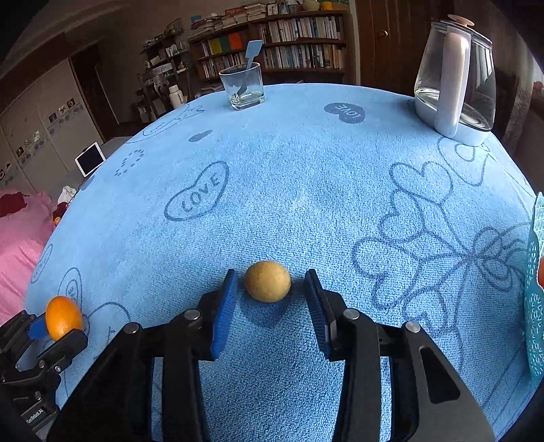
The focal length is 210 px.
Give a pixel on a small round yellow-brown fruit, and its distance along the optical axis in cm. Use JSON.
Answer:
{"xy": [268, 281], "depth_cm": 11.0}

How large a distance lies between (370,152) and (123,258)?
265 mm

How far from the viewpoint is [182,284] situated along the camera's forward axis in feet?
0.448

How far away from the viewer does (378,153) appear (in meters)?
0.186

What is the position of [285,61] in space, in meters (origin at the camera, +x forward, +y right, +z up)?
(1.408, 0.133, 1.388)

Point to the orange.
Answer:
(64, 318)

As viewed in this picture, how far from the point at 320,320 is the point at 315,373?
42 mm

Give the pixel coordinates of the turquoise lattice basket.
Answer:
[536, 289]

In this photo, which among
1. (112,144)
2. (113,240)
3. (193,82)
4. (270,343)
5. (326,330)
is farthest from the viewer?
(193,82)

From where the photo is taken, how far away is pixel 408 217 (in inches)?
5.39

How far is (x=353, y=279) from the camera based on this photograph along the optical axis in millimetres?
120

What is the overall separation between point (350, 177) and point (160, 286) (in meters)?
0.181

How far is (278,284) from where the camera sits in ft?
0.359

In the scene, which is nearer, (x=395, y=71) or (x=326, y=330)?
(x=326, y=330)

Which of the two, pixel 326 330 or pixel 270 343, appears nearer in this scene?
pixel 326 330

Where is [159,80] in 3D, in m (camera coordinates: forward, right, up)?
(1.517, -1.097, 1.419)

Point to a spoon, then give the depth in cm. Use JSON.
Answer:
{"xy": [242, 87], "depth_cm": 29.9}

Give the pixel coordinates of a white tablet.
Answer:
(90, 162)

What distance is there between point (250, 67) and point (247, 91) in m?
0.048

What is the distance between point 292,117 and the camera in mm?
266

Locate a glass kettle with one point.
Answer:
(456, 78)

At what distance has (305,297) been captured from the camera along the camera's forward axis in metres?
0.115

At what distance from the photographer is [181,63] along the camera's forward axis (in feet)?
6.361
